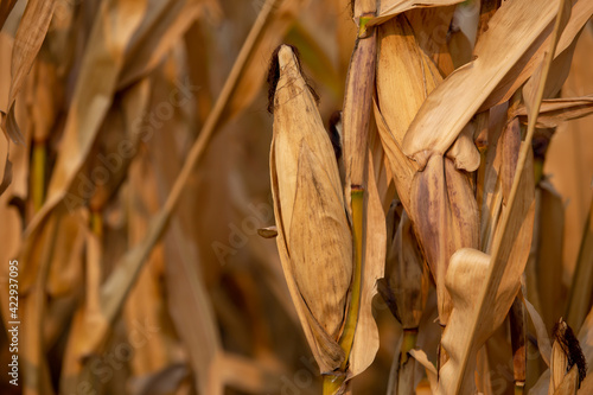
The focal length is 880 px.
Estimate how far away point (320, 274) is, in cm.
64.8
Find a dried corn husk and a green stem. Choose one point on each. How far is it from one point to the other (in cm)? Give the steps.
Dried corn husk: pixel (308, 214), depth ≈ 65.1 cm
Green stem: pixel (355, 291), depth ≈ 66.6 cm
Offset in the image plane ≈ 6.8 cm
Depth offset = 66.6 − 65.1 = 1.5 cm
Distance = √(offset in the image plane² + depth offset²) = √(6.8² + 1.5²) = 7.0 cm
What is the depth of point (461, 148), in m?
0.657
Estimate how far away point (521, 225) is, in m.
0.639
